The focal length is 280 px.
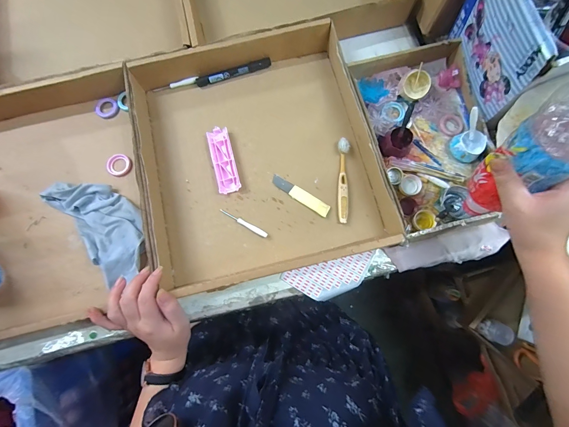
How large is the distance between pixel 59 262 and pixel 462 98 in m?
0.70

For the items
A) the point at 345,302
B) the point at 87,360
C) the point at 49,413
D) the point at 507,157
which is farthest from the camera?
the point at 345,302

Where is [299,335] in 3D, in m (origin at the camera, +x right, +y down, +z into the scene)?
(0.027, 0.213, 0.486)

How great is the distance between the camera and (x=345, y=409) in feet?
0.86

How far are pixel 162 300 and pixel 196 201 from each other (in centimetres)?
16.2

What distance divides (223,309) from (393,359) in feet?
3.14

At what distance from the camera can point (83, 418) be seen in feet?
1.49

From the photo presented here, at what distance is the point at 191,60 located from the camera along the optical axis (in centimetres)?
46.0

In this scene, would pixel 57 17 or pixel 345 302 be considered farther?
pixel 345 302

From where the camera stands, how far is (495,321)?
23.44 inches

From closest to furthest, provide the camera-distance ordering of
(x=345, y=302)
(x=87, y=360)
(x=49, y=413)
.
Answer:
(x=49, y=413) < (x=87, y=360) < (x=345, y=302)

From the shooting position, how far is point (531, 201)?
0.28 m

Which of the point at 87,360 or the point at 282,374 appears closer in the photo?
the point at 282,374

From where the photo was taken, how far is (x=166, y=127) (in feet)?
1.57

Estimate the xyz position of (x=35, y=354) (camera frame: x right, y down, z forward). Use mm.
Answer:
(-358, 202, 399)

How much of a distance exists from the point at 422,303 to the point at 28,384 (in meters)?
0.98

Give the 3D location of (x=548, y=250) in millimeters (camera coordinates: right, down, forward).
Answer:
(275, 38, 290)

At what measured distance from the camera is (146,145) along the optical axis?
46.6 centimetres

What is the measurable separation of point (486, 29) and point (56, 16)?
2.393 ft

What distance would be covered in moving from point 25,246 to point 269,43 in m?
0.50

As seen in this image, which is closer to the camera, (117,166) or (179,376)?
(179,376)

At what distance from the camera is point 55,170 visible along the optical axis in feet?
1.51

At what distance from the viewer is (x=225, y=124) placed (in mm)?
472
